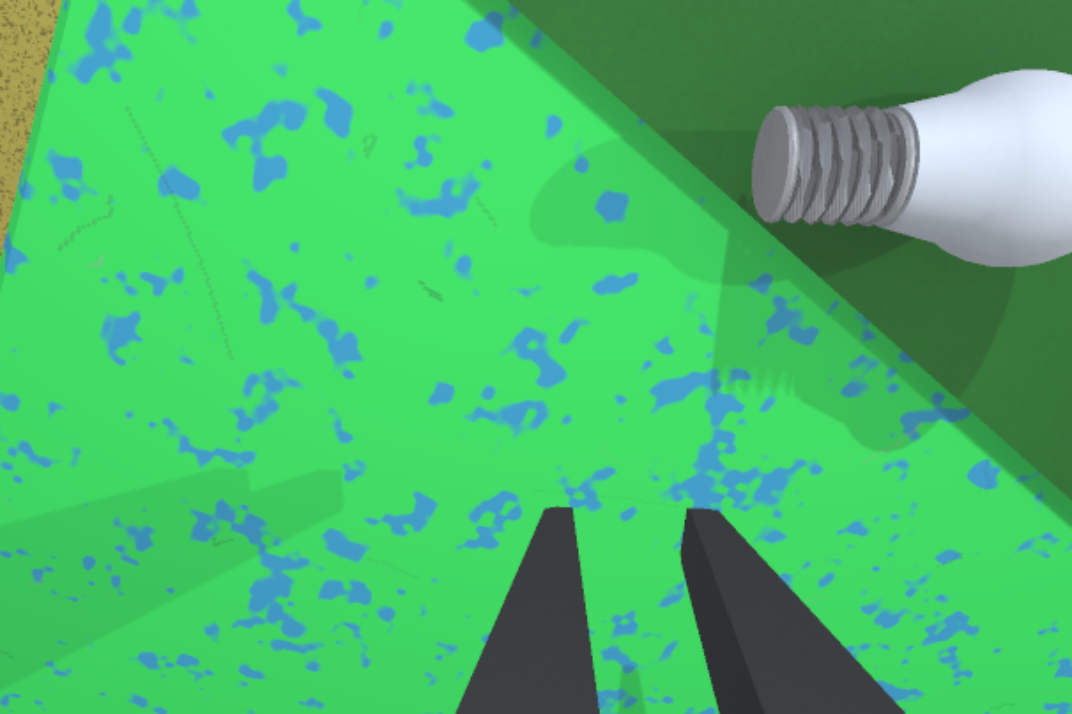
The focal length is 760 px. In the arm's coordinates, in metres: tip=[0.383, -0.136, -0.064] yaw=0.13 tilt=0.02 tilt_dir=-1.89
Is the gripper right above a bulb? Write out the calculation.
Bulb: pixel (933, 168)
Where the gripper would land: (596, 371)
Error right in the image ≈ 0.032 m
Error up in the image ≈ 0.039 m
Image right, in the arm's axes = (cos(yaw), sin(yaw)) = (cos(0.13), sin(0.13)) = (0.992, 0.130)
Image up, in the arm's axes = (-sin(yaw), cos(yaw)) = (-0.130, 0.992)
Move = error right × image right + error up × image up = 0.032 × (0.992, 0.130) + 0.039 × (-0.130, 0.992) = (0.027, 0.043) m
Target = tip + move = (0.383, -0.136) + (0.027, 0.043) = (0.410, -0.093) m
Distance to move = √(0.027² + 0.043²) = 0.051 m
Lined up (within 0.02 m)? 0.051 ≥ 0.02, so no
